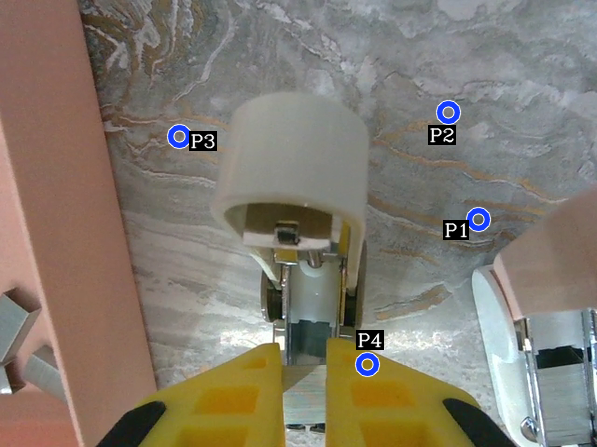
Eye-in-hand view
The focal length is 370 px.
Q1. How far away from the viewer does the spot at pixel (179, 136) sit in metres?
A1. About 0.117 m.

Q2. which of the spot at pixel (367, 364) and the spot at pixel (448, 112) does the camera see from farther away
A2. The spot at pixel (448, 112) is more distant.

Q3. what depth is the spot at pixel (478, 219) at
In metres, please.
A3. It's 0.108 m away.

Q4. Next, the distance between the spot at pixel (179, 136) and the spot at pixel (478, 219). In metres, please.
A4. Around 0.096 m.

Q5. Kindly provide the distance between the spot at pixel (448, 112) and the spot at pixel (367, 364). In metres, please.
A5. Straight line: 0.073 m.

